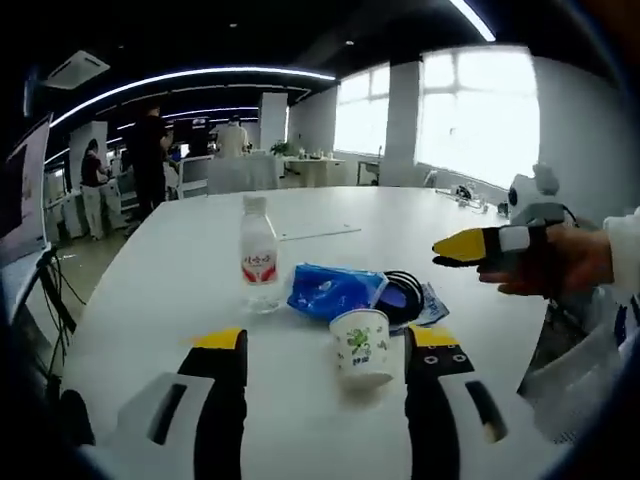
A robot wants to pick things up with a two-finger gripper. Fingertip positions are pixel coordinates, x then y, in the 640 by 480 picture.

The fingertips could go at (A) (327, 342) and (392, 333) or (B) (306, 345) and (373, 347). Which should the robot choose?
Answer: A

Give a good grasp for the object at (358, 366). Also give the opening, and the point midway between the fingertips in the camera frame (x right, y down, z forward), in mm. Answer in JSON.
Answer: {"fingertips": [[325, 353], [395, 350]], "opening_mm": 83, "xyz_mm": [41, 131, 212]}

